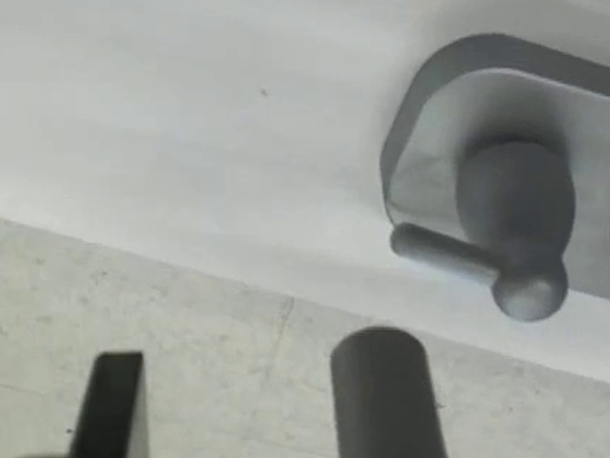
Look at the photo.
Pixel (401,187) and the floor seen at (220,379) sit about 0.822 metres from each other.
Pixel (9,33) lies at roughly 0.304 metres from the camera.
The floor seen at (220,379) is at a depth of 1.084 metres.
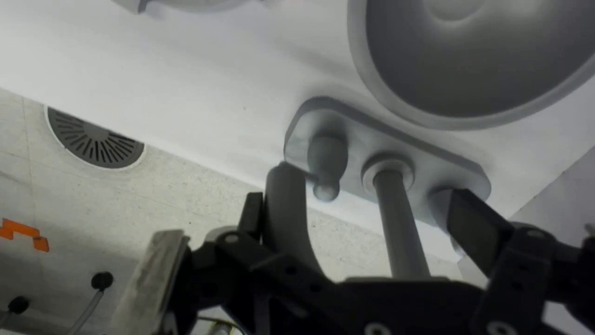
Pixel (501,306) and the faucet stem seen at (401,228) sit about 0.136 metres from each other.
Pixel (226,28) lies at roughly 0.247 metres from the camera.
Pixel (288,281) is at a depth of 0.086 metres.
